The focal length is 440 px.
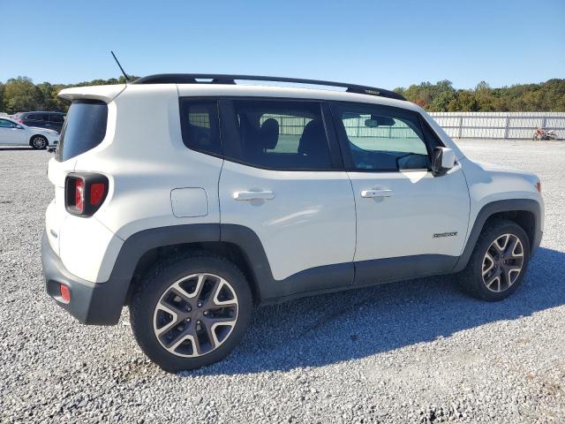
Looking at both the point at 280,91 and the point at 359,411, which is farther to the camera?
the point at 280,91

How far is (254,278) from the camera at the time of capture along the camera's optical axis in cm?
298

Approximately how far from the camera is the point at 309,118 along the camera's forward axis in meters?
3.24

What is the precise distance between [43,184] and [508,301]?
1012cm

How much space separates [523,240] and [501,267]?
1.13ft

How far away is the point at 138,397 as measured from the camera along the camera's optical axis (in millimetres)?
2596

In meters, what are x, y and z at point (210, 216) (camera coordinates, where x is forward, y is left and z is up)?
(2.71, 0.45, -0.03)

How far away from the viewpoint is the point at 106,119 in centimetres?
266

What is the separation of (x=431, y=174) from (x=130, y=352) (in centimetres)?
266

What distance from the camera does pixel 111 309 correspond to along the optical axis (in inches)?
103

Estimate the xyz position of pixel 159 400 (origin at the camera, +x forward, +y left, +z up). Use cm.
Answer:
(257, 72, -111)

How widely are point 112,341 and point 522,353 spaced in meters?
2.95

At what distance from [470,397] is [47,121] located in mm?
22563

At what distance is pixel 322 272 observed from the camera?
317 centimetres

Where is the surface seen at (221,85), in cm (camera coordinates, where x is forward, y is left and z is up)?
(298, 42, 86)

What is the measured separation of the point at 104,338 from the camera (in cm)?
326

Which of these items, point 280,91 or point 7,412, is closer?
point 7,412

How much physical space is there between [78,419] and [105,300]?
0.64 metres

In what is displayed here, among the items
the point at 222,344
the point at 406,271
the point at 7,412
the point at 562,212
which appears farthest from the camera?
the point at 562,212

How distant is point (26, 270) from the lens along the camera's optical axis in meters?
4.62

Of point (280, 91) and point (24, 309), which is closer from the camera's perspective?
point (280, 91)

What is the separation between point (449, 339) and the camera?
3.31 meters

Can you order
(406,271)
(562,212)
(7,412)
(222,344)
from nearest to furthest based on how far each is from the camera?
(7,412), (222,344), (406,271), (562,212)
